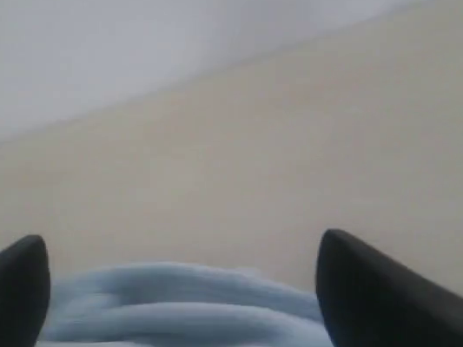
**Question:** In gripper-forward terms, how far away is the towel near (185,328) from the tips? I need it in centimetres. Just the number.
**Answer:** 15.5

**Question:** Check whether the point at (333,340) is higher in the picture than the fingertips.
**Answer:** no

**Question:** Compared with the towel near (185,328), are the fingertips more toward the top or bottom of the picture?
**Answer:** top

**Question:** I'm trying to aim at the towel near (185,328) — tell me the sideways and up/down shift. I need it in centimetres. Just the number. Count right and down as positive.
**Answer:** [+0.0, +15.0]

